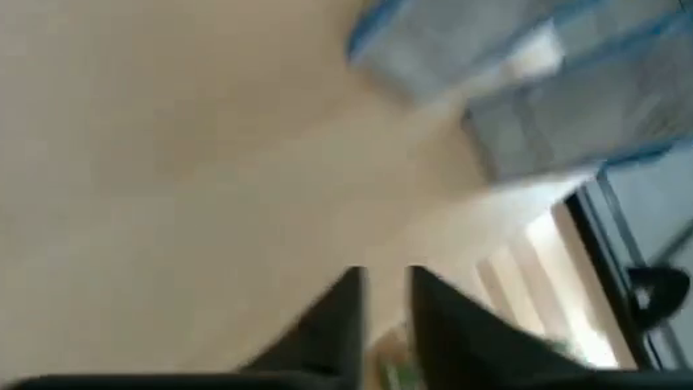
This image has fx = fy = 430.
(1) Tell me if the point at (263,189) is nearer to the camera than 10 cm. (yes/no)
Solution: no
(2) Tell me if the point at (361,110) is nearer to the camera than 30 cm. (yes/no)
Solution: yes
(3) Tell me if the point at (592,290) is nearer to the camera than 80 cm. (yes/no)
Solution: yes
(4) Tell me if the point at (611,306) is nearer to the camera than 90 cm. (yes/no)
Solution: yes
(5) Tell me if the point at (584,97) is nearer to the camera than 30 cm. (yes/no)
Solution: yes
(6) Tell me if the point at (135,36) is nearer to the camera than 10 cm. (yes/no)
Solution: no
